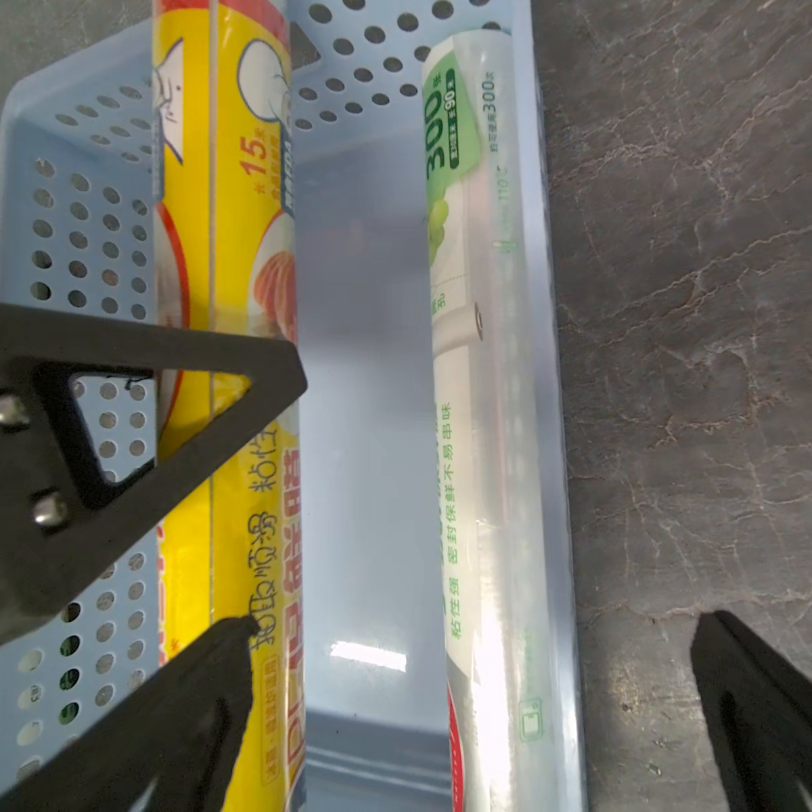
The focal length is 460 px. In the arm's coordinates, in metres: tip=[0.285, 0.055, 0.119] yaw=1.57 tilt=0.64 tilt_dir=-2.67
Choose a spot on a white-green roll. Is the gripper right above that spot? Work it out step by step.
White-green roll: at (469, 421)
Where the gripper would land: (535, 567)
Error right in the picture ≈ -0.023 m
Error up in the picture ≈ 0.049 m
Picture right, in the arm's axes = (cos(yaw), sin(yaw)) = (cos(1.57), sin(1.57)) = (0.001, 1.000)
Picture up, in the arm's axes = (-sin(yaw), cos(yaw)) = (-1.000, 0.001)
Move = error right × picture right + error up × picture up = -0.023 × (0.001, 1.000) + 0.049 × (-1.000, 0.001) = (-0.049, -0.023) m
New position = tip + move = (0.285, 0.055) + (-0.049, -0.023) = (0.236, 0.032) m
Distance to move = √((-0.049)² + (-0.023)²) = 0.054 m
Lined up (within 0.02 m)? 0.054 ≥ 0.02, so no
